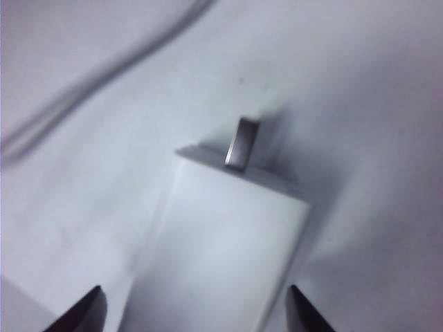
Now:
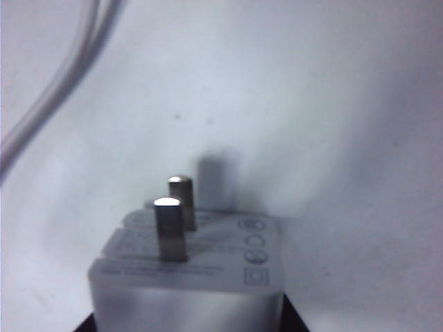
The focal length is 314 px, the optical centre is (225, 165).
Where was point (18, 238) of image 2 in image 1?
[62, 167]
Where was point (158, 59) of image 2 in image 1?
[238, 36]
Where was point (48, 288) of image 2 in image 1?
[70, 223]
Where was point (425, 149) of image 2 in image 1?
[419, 143]
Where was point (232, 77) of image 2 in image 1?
[288, 60]
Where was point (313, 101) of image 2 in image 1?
[343, 90]
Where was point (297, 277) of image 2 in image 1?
[303, 244]
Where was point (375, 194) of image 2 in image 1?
[379, 175]
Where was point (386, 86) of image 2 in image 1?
[397, 89]
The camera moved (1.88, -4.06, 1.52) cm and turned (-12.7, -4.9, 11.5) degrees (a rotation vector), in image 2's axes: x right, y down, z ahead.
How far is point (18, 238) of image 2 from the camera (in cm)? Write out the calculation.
In image 1: (62, 167)
Lens distortion: small
Corrected for the turn = (62, 167) rotated by (12.7, 4.9, -11.5) degrees = (90, 127)
Parallax in y = 127 - 238 = -111 px
Pixels from centre = 127 - 165 = -38 px
Depth = (focal length * move down - pixels from centre * move ahead) / parallax = (314 * (-4.06) - (-38) * 1.52) / (-111) = (-1274.84 - (-57.76)) / (-111) = -1217.08 / (-111) = 11.0 cm
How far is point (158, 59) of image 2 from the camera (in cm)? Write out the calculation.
In image 1: (238, 36)
Lens distortion: small
Corrected for the turn = (238, 36) rotated by (12.7, 4.9, -11.5) degrees = (231, -58)
Parallax in y = -58 - 59 = -117 px
Pixels from centre = -58 - 165 = -223 px
Depth = (focal length * move down - pixels from centre * move ahead) / parallax = (314 * (-4.06) - (-223) * 1.52) / (-117) = (-1274.84 - (-338.96)) / (-117) = -935.88 / (-117) = 8.0 cm
